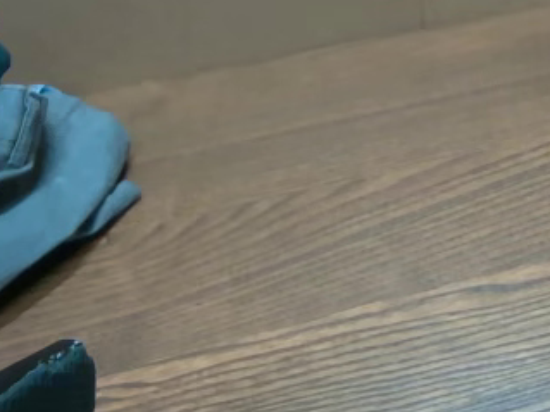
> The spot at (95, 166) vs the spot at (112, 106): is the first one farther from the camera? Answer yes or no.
no
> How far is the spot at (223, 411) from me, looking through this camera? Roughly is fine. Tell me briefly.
Depth: 11 in.
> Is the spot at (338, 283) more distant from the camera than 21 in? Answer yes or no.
no
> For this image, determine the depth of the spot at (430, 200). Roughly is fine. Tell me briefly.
That's 15 in.
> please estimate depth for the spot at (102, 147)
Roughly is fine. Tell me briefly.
Close to 17 in.
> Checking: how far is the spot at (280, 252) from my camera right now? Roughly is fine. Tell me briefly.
14 in, roughly.
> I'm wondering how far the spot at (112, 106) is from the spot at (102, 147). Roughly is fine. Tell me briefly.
That's roughly 6 in.
